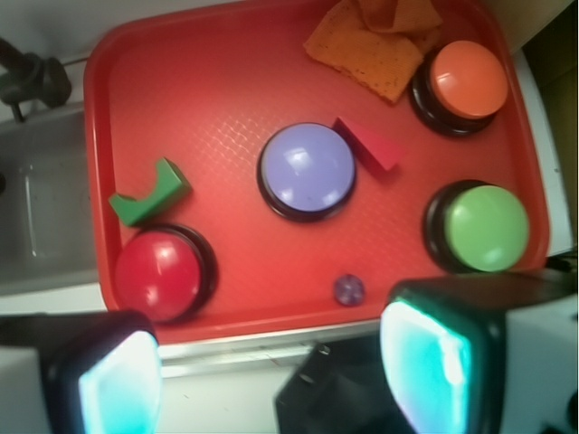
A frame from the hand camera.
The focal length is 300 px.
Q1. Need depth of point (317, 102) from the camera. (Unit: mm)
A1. The z-distance from the camera to point (317, 102) is 276 mm.

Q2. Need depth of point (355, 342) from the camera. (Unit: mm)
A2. The z-distance from the camera to point (355, 342) is 243 mm.

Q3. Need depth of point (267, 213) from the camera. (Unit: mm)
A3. The z-distance from the camera to point (267, 213) is 269 mm.

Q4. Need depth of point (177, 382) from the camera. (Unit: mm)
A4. The z-distance from the camera to point (177, 382) is 266 mm.

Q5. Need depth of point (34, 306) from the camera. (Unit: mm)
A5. The z-distance from the camera to point (34, 306) is 271 mm.

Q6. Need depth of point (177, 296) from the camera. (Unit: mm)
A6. The z-distance from the camera to point (177, 296) is 234 mm.

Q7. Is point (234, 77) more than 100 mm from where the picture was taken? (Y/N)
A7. Y

